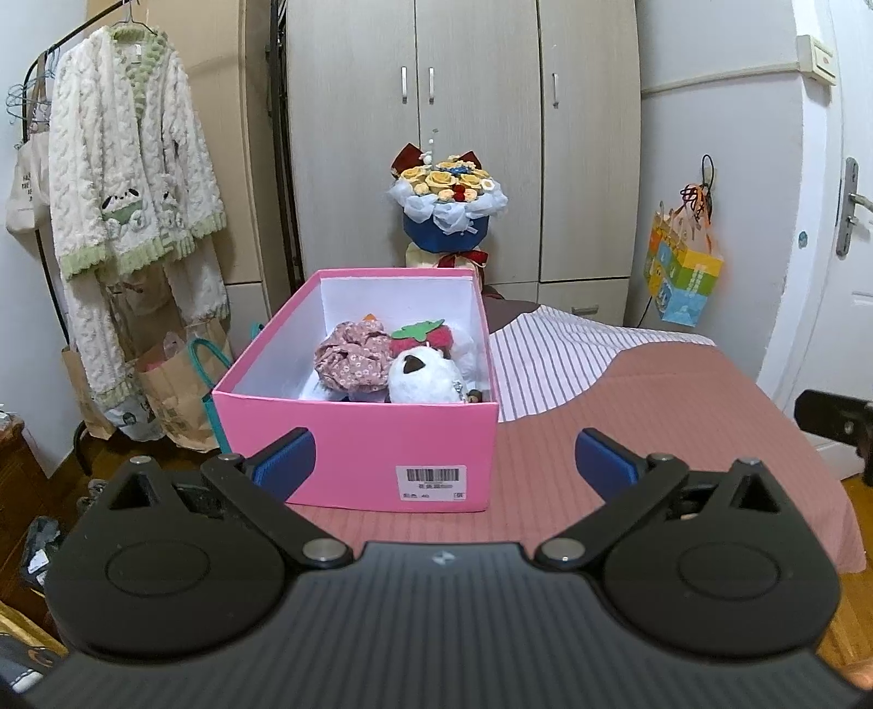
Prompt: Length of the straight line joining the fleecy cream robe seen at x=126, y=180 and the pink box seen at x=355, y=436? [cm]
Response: 88.0 cm

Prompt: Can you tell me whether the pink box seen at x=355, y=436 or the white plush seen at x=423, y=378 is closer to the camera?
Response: The pink box

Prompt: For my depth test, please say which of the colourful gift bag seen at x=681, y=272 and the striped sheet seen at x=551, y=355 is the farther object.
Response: The colourful gift bag

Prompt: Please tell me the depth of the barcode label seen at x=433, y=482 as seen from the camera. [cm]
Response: 28.1 cm

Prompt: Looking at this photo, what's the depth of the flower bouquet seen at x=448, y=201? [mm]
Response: 822 mm

